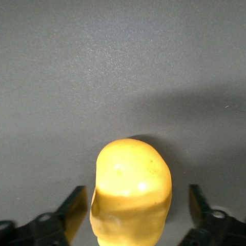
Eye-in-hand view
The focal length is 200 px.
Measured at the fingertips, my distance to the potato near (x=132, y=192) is 42 millimetres.
